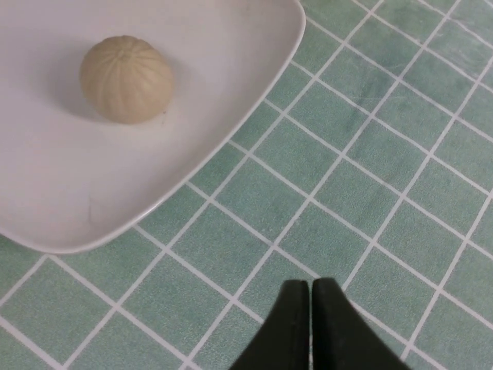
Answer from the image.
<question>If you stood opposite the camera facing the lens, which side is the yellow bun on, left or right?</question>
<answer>right</answer>
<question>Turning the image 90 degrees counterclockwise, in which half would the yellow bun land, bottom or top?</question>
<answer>bottom</answer>
